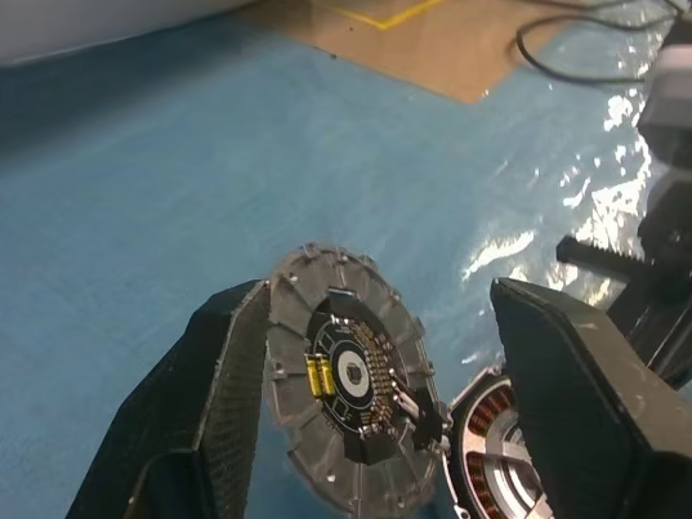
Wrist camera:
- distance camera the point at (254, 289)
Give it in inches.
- Looks like 3.8 in.
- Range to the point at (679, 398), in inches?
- It's about 2.6 in away.
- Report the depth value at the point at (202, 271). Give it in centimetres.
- Somewhere near 28.3 cm.
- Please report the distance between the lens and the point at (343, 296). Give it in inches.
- It's roughly 7.3 in from the lens.
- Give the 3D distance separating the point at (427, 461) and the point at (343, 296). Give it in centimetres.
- That's roughly 6.5 cm.
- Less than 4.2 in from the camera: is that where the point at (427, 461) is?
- no
